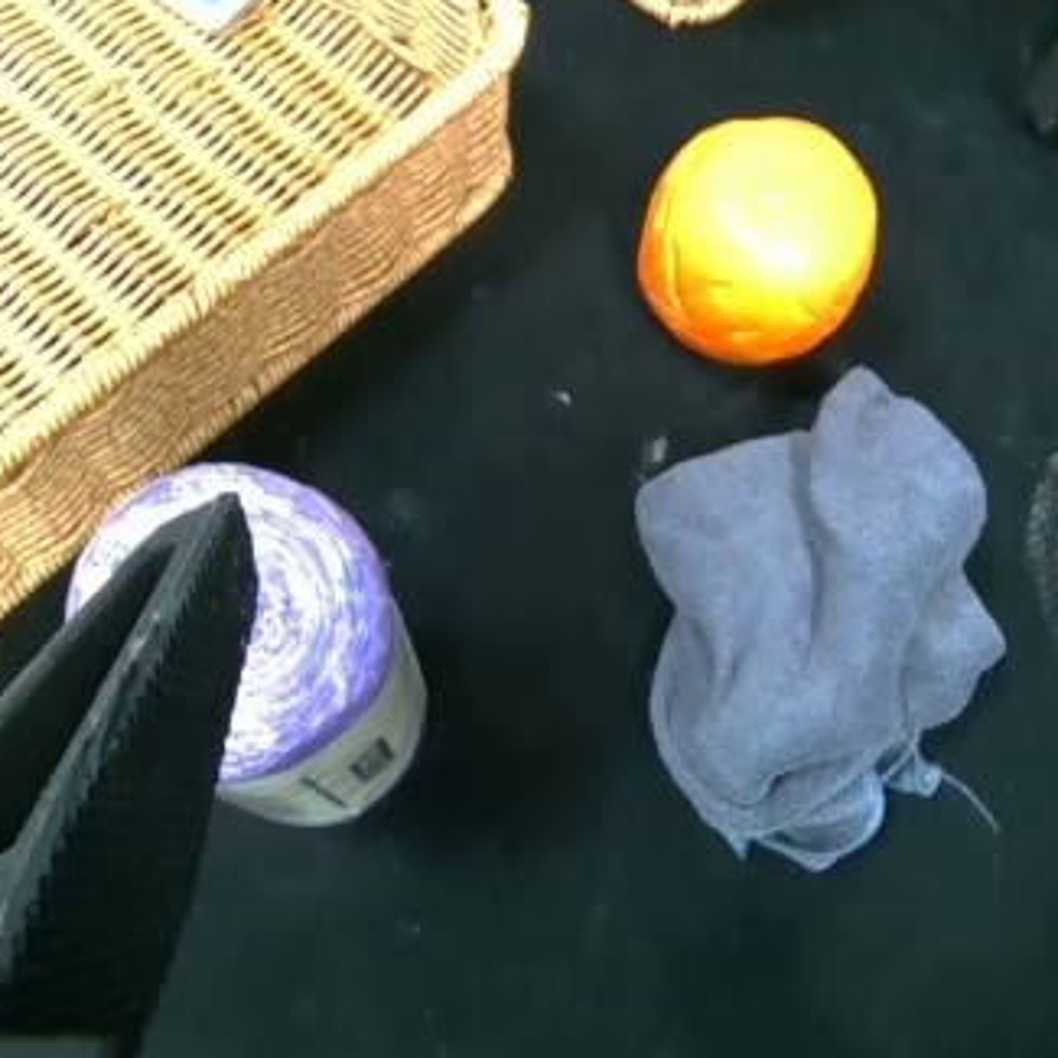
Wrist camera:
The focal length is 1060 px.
Who is nearer to the camera, the purple roll @ [327, 721] or the grey cloth @ [812, 525]?
[A] the purple roll
[B] the grey cloth
A
What's the actual width across the grey cloth @ [812, 525]?
[A] 0.044 m
[B] 0.095 m
B
What's the straight distance from the grey cloth @ [812, 525] over to the purple roll @ [327, 721]?
[A] 0.264 m
[B] 0.143 m
B
